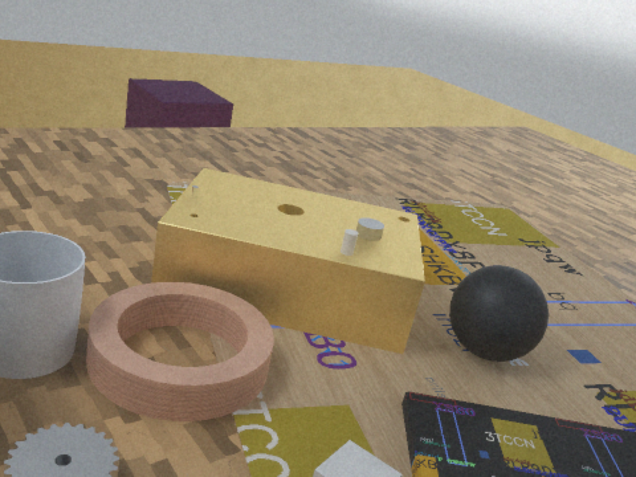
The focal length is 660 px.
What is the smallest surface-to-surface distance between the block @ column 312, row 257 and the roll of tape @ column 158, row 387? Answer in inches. 0.3 in
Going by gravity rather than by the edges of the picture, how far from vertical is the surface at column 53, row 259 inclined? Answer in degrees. 1°
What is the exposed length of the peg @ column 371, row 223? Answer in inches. 0.4 in
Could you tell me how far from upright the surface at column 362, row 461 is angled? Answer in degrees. 90°
